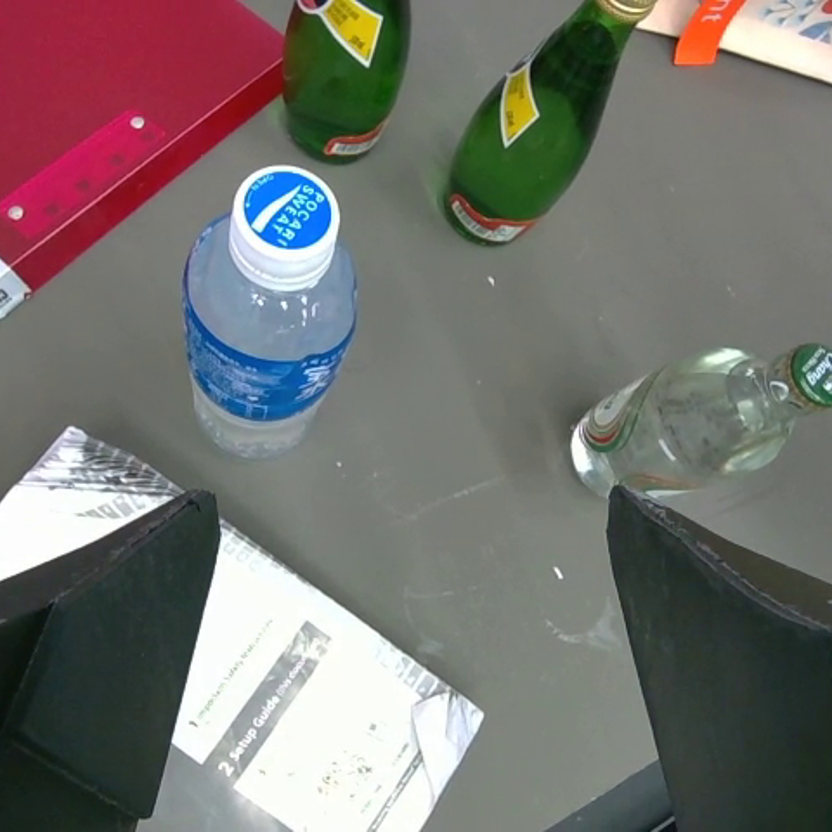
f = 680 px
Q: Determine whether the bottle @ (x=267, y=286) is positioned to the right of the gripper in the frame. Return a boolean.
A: false
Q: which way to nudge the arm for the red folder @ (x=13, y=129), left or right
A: left
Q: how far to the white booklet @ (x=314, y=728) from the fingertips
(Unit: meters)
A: 0.233 m
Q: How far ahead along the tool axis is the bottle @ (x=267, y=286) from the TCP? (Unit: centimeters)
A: 7.5 cm
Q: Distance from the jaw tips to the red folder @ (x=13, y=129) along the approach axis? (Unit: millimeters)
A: 282 mm
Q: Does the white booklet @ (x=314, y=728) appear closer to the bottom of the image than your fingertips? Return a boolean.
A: true
